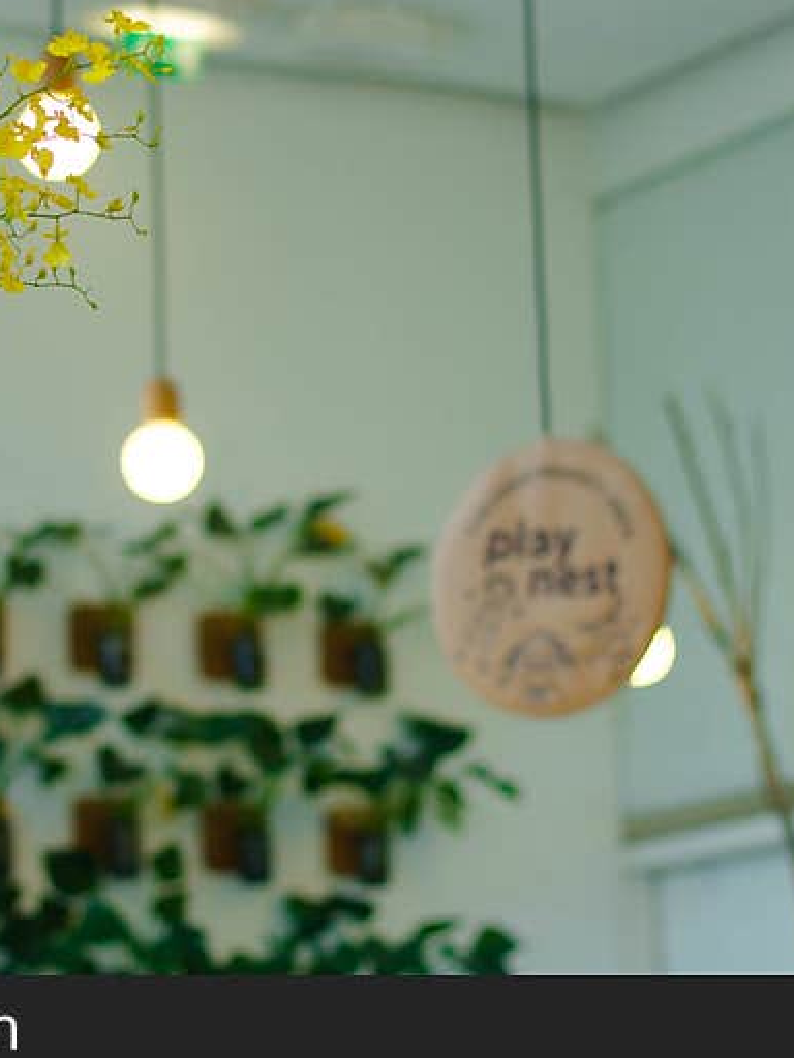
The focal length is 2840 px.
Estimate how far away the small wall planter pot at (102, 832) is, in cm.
729.7
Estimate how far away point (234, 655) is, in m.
7.54
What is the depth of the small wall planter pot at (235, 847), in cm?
745.3
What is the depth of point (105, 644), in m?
7.37
